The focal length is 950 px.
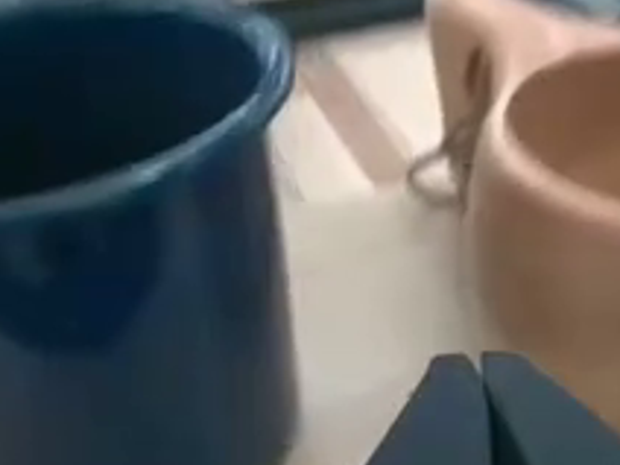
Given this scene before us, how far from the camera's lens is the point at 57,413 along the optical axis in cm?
16.8

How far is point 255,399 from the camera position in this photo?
196mm

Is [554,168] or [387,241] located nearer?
[554,168]

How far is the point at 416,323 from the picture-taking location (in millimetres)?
246

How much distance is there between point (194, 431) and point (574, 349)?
0.075 meters

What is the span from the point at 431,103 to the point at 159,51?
0.475 m

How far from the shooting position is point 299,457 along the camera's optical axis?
213mm

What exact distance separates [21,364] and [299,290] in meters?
0.113

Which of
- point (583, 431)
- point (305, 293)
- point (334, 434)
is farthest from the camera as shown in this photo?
point (305, 293)

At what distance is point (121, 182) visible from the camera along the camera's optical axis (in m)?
0.147

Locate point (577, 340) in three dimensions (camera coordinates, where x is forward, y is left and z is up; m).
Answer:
(0.179, -0.052, -0.021)

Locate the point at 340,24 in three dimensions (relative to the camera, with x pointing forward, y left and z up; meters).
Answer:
(0.798, -0.027, 0.175)

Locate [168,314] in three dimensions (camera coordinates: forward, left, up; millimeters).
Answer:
(167, 24, -14)

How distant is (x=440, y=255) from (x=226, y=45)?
0.095 metres

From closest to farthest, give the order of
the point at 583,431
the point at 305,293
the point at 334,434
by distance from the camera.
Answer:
the point at 583,431 < the point at 334,434 < the point at 305,293

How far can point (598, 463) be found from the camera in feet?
0.246

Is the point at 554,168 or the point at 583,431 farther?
the point at 554,168

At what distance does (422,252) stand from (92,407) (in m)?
0.125

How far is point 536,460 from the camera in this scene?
3.00 inches

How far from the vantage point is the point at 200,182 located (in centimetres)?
15.7

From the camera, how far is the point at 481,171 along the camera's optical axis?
196 mm

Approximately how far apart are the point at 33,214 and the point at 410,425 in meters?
0.080
